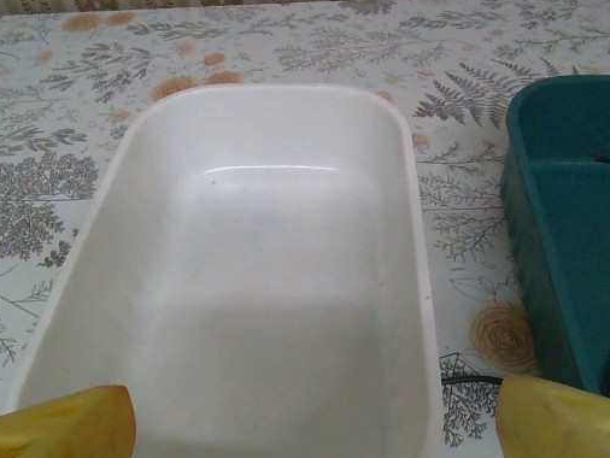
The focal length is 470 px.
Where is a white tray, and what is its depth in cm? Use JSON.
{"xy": [244, 281], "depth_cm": 27.7}
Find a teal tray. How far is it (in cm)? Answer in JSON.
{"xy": [597, 229], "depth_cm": 28.8}
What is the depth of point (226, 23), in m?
0.478
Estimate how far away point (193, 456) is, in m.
0.218
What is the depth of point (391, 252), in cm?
26.7
